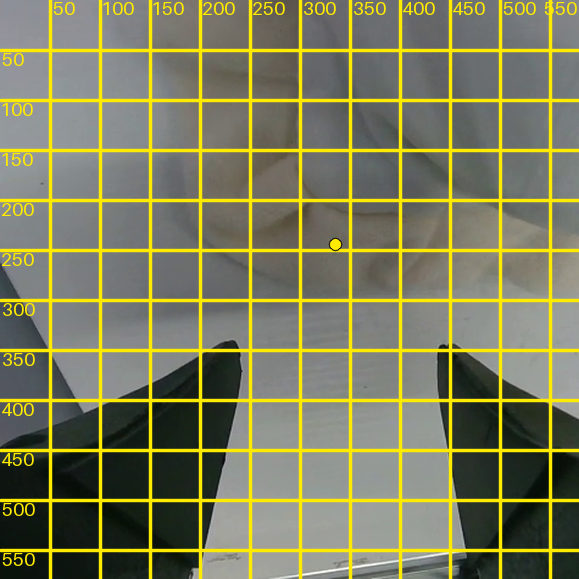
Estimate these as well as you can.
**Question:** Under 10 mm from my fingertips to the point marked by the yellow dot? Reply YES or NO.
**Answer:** NO.

